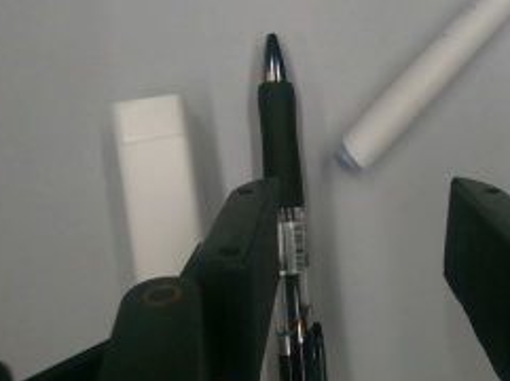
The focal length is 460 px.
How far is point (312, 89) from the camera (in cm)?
15.1
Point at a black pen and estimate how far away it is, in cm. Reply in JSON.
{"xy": [282, 142], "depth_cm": 14.0}
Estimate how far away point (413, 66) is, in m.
0.147
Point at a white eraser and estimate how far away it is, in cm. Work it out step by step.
Pixel: (153, 178)
Edge pixels: (124, 192), (195, 181)
Apparent size = √((195 - 124)² + (192 - 181)²) = 72 px
Actual size ≈ 1.9 cm
Depth = focal length × actual size / apparent size = 460 × 1.9 / 72 = 12.1 cm
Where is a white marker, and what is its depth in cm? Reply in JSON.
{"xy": [460, 34], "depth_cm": 14.7}
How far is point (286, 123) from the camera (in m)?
0.141
